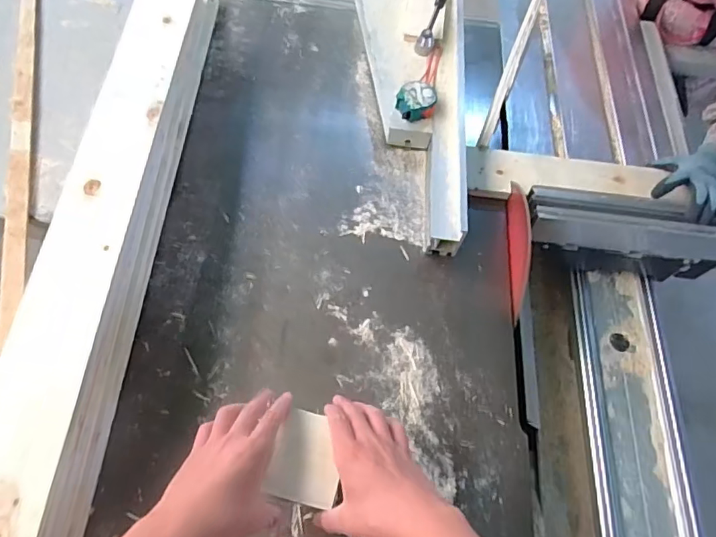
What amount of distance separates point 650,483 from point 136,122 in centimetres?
87.9

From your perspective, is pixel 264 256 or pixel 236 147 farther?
pixel 236 147

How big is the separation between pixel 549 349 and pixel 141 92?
76.1 cm

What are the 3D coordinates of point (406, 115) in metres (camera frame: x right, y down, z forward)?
(0.078, -0.244, 0.820)

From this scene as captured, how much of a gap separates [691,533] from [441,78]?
0.778 m

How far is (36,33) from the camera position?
0.844 m

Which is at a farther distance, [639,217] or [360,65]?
[360,65]

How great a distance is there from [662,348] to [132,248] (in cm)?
81.0

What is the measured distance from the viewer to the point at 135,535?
38.1 centimetres

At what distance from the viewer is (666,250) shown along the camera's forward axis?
0.858m

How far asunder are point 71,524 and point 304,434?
0.825 feet

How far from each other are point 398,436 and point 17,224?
581 millimetres

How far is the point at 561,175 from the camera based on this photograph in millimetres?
853

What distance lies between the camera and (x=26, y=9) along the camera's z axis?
33.50 inches

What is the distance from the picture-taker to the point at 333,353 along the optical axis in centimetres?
69.8

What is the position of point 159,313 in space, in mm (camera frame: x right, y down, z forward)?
(-265, 59, 685)

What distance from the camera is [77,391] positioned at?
512mm

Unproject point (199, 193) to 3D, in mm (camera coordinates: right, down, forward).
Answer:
(-241, -113, 782)

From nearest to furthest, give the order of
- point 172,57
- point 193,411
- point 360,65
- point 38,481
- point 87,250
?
point 38,481 → point 87,250 → point 193,411 → point 172,57 → point 360,65

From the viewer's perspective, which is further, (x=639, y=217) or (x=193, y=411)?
(x=639, y=217)

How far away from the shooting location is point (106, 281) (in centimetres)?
56.7

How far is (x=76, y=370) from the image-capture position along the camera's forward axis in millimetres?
519

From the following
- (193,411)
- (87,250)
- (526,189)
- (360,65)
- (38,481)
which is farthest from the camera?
(360,65)
